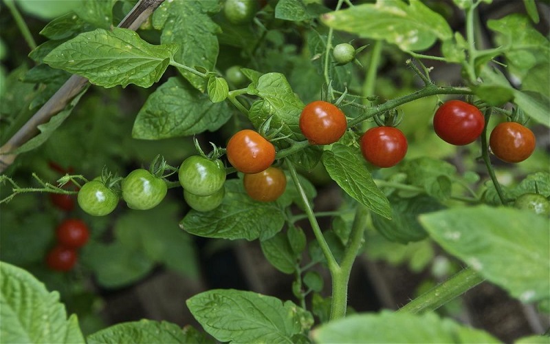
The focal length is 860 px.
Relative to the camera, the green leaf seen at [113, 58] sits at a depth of 17.9 inches.
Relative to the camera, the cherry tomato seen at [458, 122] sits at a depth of 18.0 inches.
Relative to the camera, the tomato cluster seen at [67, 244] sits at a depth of 29.9 inches.
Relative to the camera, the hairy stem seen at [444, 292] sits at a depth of 18.2 inches.
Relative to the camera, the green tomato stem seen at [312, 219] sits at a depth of 19.7 inches.
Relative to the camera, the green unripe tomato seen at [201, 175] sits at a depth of 17.9 inches.
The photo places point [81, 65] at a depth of 17.7 inches.
